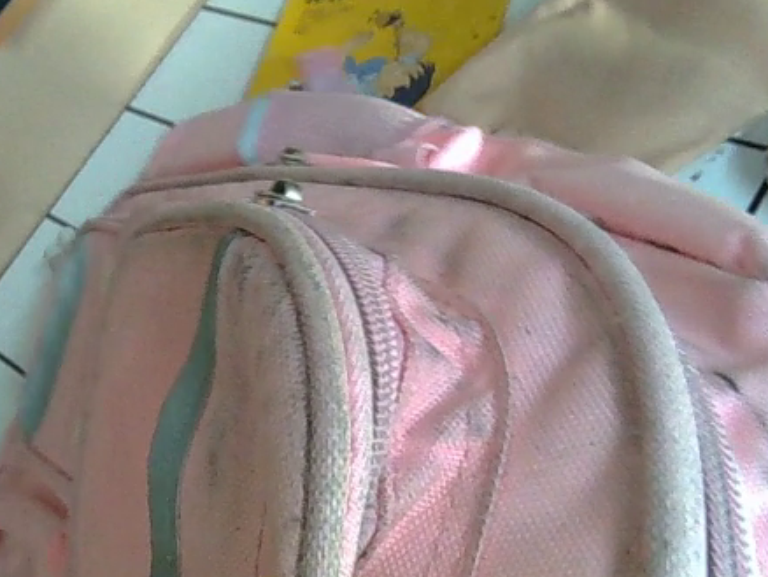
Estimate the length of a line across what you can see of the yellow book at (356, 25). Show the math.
Actual size ≈ 14.5 cm
Endpoints: (277, 25), (500, 25)
Size in the image = 500 - 277 = 223 px
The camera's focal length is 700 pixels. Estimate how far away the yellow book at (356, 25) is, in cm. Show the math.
Depth = focal length · actual size / size in the image = 700 · 14.5 / 223 = 45.5 cm
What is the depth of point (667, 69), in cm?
34.4
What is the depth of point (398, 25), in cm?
43.3
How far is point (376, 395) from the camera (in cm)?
9.0
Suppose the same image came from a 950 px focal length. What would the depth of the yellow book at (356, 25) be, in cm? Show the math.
Depth = focal length · actual size / size in the image = 950 · 14.5 / 223 = 61.8 cm
